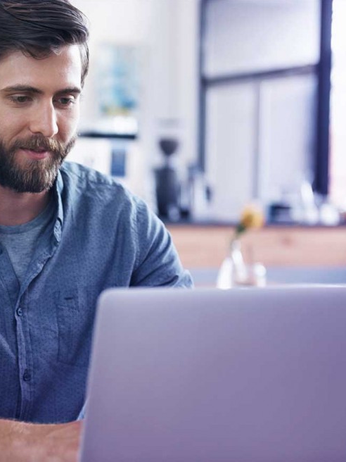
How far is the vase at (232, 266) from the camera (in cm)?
255.1
